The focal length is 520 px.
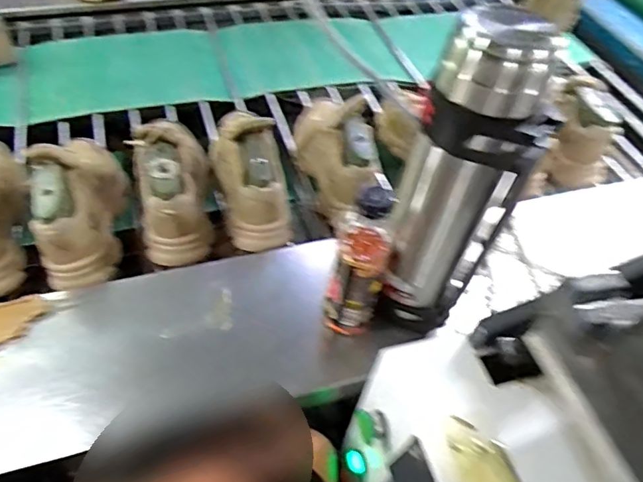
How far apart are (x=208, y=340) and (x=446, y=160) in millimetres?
371

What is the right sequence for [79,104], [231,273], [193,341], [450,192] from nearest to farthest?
[450,192] < [193,341] < [231,273] < [79,104]

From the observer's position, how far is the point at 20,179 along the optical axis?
2.495ft

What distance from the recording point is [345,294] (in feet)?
2.144

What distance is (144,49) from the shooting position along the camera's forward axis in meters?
1.194

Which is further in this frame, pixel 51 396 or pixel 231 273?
pixel 231 273

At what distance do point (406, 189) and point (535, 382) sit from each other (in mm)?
247

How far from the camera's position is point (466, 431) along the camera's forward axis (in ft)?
1.588

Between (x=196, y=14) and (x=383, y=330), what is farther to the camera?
(x=196, y=14)

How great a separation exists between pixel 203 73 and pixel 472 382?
1023 mm

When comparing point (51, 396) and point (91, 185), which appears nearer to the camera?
point (51, 396)

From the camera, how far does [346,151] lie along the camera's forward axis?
2.695ft

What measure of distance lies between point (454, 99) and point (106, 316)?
1.613 ft

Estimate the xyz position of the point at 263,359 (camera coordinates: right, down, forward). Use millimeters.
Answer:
(-77, 155, 665)

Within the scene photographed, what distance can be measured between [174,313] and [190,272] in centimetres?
7.7

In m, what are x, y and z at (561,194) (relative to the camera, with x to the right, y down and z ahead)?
(0.433, -0.082, 0.965)

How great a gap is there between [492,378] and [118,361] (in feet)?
1.443

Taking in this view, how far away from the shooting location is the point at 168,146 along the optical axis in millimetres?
770

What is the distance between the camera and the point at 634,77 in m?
1.262

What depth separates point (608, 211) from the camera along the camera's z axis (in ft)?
3.114

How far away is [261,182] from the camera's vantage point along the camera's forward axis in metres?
0.748

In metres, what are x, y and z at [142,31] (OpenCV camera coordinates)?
(-0.407, -0.475, 1.194)

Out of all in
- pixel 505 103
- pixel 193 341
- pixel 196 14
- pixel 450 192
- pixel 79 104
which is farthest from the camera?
pixel 196 14
